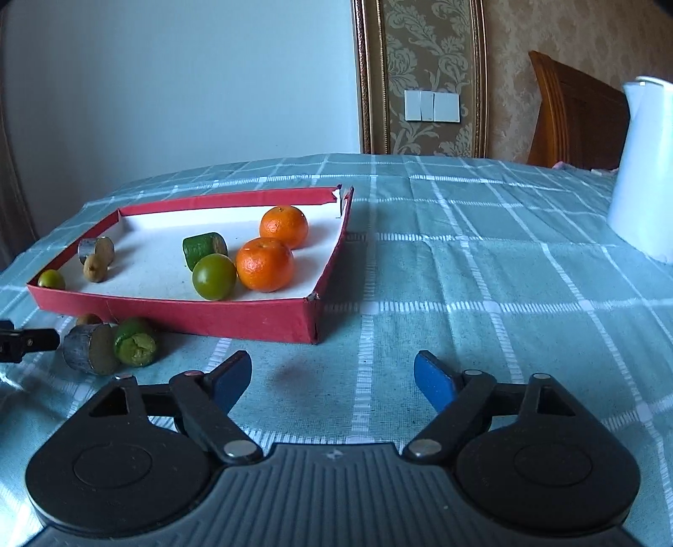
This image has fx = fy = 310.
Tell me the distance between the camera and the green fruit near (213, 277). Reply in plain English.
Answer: Approximately 8.5 inches.
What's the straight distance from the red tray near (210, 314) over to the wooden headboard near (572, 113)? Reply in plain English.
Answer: Best guess: 48.2 inches.
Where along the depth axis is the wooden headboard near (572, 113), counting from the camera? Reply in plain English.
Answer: Close to 29.3 inches.
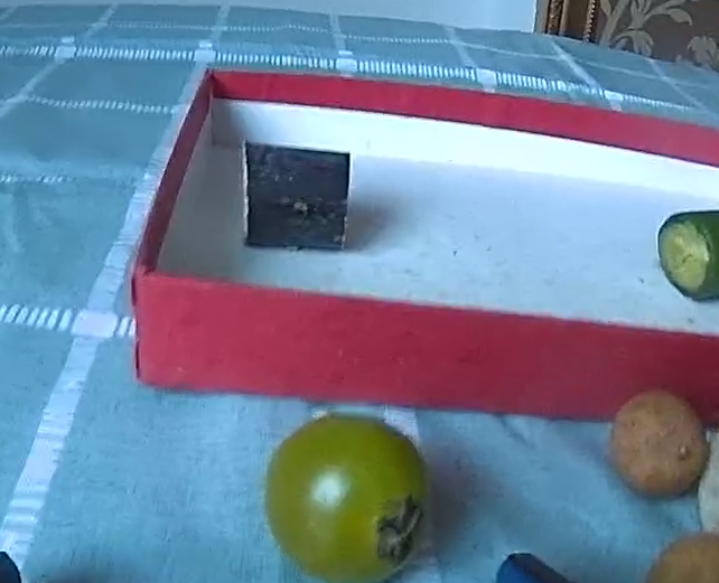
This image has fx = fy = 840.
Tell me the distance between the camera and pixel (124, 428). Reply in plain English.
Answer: Approximately 8.0 inches.
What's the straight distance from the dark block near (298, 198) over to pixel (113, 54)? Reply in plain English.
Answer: Best guess: 11.8 inches.
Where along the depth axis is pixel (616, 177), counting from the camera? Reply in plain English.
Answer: Close to 15.1 inches.
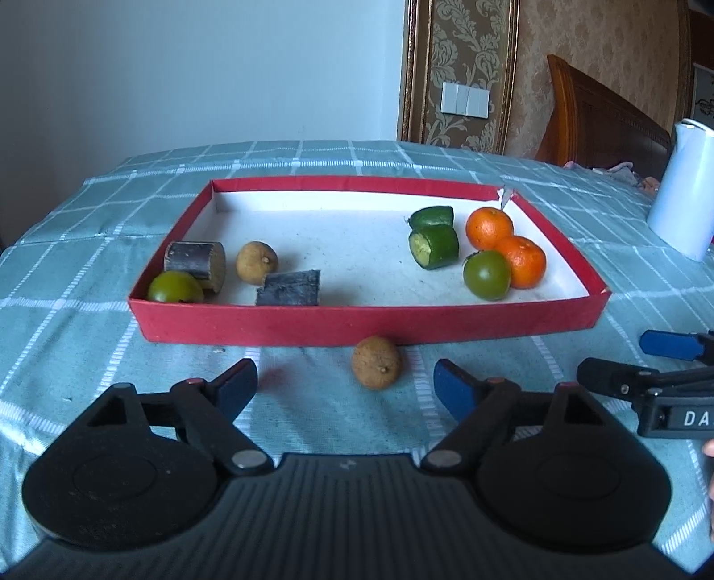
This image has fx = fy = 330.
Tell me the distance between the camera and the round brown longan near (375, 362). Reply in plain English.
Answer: Approximately 6.0 inches.
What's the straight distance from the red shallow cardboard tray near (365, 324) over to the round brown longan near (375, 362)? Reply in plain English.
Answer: Best guess: 0.9 inches.
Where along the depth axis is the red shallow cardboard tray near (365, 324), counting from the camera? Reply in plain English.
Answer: Close to 6.6 inches.
